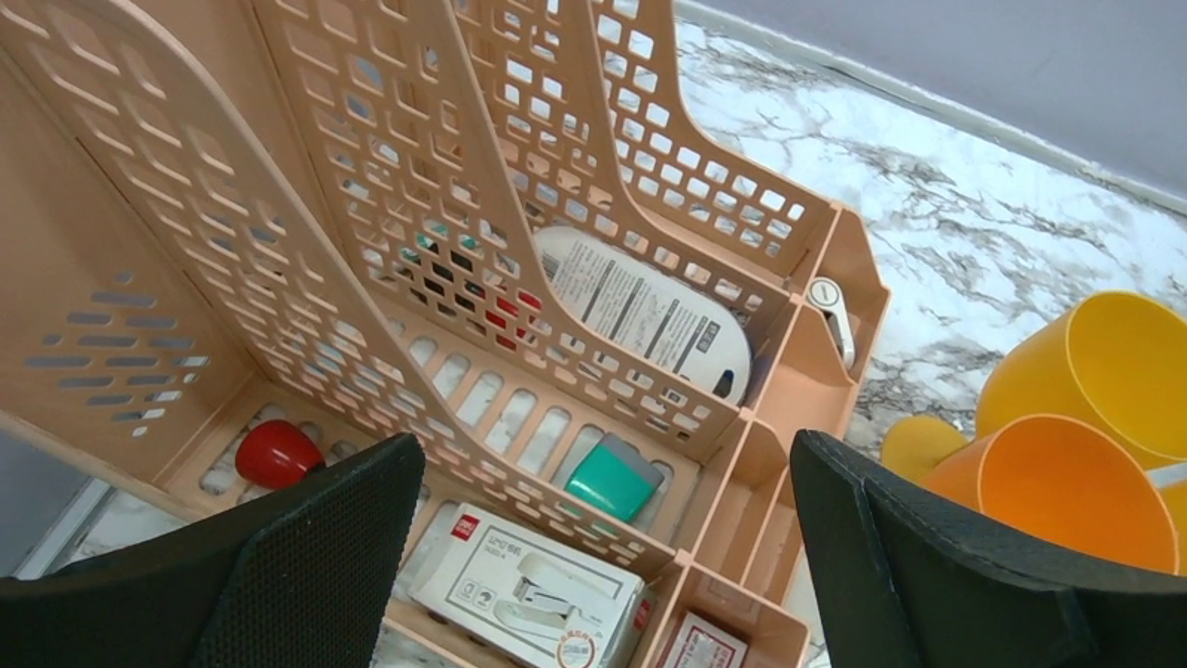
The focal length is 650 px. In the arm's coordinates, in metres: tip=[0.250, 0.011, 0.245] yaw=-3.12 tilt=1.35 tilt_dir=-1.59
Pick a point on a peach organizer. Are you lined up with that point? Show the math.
Peach organizer: at (281, 264)
Going straight down, the gripper lands at: (551, 572)
Gap right in the picture ~ -0.102 m
Gap up in the picture ~ 0.077 m
Picture right, in the arm's axes = (cos(yaw), sin(yaw)) = (cos(-3.12), sin(-3.12)) = (-1.000, -0.022)
Picture up, in the arm's axes = (-sin(yaw), cos(yaw)) = (0.022, -1.000)
Move = gap right * picture right + gap up * picture up = -0.102 * (-1.000, -0.022) + 0.077 * (0.022, -1.000) = (0.104, -0.075) m
Target = tip + move = (0.250, 0.011) + (0.104, -0.075) = (0.354, -0.064) m
Length of the move = sqrt(0.104**2 + (-0.075)**2) = 0.128 m
Lined up (within 0.02 m)? 0.128 >= 0.02, so no
